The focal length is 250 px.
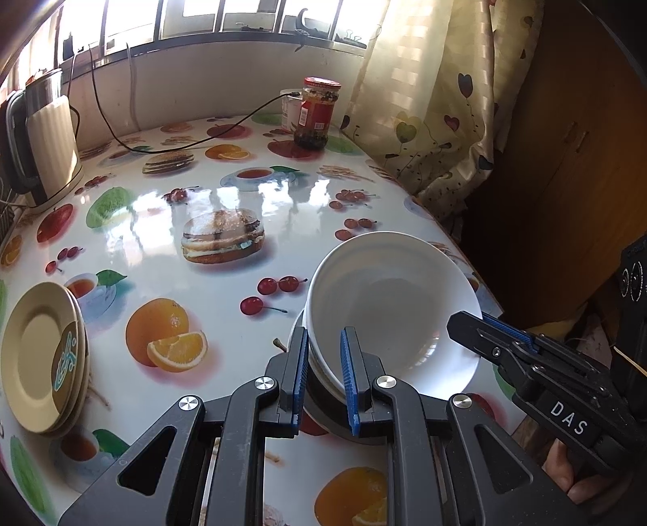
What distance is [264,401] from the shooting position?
0.07 meters

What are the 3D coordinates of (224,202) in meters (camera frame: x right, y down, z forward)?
(-0.123, -0.087, 0.289)

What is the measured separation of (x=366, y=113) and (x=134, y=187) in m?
0.52

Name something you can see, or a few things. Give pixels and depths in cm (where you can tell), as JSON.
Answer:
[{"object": "curtain", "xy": [436, 101], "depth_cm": 48.4}, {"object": "black cable", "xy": [194, 142]}, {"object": "electric kettle", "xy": [48, 133]}, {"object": "red-lidded jar", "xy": [319, 113], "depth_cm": 37.0}]

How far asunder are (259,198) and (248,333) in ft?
0.60

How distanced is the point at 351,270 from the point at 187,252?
177mm

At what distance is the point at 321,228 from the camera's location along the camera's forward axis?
29.3 cm

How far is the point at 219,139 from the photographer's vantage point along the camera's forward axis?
1.311 ft

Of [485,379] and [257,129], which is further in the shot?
[257,129]

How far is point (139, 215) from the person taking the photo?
24.8cm

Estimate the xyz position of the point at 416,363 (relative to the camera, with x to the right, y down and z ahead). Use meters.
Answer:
(0.064, 0.063, 0.151)

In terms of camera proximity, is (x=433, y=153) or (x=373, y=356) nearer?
(x=373, y=356)

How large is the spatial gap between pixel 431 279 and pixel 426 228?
20.6cm

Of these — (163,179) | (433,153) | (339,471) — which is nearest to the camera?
(339,471)

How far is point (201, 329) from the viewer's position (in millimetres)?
189

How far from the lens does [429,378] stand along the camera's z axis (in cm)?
13.8

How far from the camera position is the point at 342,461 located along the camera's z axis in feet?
0.48

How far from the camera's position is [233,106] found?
1.571 ft
